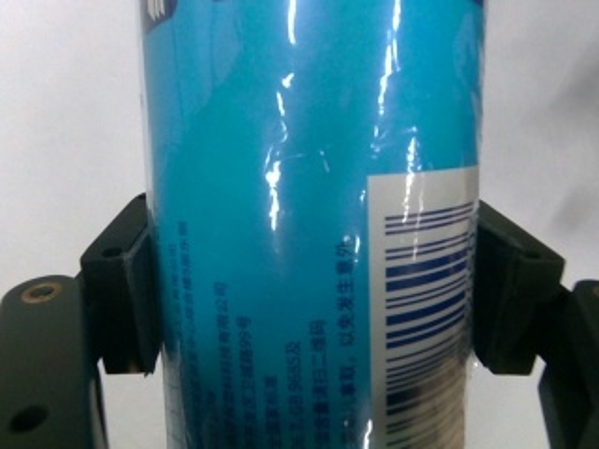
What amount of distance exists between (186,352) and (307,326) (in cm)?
2.4

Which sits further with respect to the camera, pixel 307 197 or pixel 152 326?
pixel 152 326

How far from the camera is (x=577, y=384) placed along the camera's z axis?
7.1 centimetres

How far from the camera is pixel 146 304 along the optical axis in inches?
3.18

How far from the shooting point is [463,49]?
0.067 m

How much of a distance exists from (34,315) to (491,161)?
0.831ft

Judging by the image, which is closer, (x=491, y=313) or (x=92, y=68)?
(x=491, y=313)

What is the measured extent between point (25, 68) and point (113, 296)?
9.08 inches

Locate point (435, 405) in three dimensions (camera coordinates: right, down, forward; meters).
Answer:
(0.025, 0.033, 0.075)

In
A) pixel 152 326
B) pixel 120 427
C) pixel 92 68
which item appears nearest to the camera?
pixel 152 326

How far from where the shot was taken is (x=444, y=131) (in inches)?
2.64

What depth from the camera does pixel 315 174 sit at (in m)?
0.063

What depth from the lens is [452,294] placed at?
0.244 ft

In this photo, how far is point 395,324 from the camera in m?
0.069

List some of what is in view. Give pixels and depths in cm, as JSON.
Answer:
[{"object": "blue tube", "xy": [311, 225], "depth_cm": 6.3}, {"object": "pale mat", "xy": [0, 122], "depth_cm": 22.7}]

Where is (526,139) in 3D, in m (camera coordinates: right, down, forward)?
(0.140, -0.053, 0.258)

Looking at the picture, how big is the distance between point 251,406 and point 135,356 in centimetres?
2.7

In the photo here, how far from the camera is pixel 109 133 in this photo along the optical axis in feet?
0.763
